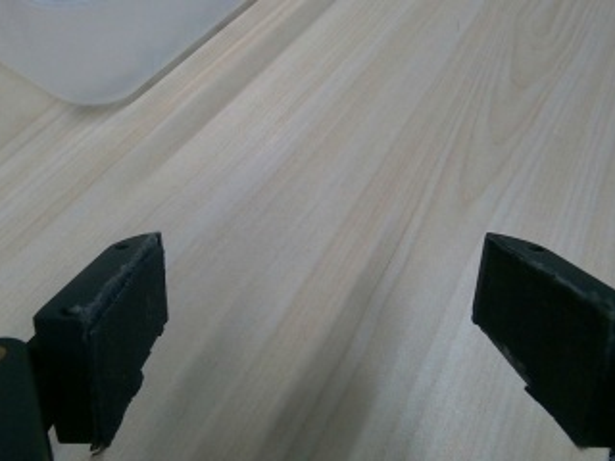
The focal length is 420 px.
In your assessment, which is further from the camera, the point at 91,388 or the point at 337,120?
the point at 337,120

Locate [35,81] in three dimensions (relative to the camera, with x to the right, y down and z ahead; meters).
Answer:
(-0.108, -0.059, 0.158)

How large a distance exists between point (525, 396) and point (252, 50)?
0.18 metres

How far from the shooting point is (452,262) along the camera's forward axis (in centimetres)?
15.8

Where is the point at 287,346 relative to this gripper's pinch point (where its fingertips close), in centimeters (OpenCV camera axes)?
(-1.0, 3.0, 1.9)

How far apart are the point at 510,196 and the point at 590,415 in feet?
0.41

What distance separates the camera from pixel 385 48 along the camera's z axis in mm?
210

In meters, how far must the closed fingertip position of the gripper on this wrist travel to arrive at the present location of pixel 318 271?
0.03

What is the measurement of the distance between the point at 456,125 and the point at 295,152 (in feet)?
0.26

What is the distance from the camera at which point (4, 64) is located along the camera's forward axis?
0.525 feet

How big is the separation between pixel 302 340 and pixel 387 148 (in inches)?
3.57

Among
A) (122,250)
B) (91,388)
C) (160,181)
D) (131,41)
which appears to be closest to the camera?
(91,388)

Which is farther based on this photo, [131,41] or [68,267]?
[131,41]

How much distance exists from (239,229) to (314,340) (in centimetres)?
4.7

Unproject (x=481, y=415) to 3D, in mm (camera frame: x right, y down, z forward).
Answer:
(54, 58, 133)

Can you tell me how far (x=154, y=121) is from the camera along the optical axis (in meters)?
0.16

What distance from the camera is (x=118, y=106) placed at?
0.16 m

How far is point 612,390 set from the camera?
6.7 cm

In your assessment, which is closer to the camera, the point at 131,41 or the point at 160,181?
the point at 160,181

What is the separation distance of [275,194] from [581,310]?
10.8 centimetres

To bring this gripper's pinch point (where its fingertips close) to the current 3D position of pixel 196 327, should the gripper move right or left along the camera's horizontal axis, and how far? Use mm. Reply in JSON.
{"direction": "left", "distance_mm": 39}

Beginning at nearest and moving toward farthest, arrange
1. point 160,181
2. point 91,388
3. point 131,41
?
point 91,388 → point 160,181 → point 131,41

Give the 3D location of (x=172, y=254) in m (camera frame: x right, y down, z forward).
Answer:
(-0.046, 0.008, 0.139)

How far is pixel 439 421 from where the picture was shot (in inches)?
5.10

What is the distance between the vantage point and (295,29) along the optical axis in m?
0.20

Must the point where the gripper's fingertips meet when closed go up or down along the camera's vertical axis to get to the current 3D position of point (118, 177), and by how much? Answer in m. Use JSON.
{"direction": "up", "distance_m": 0.026}

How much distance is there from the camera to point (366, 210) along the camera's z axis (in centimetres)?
16.2
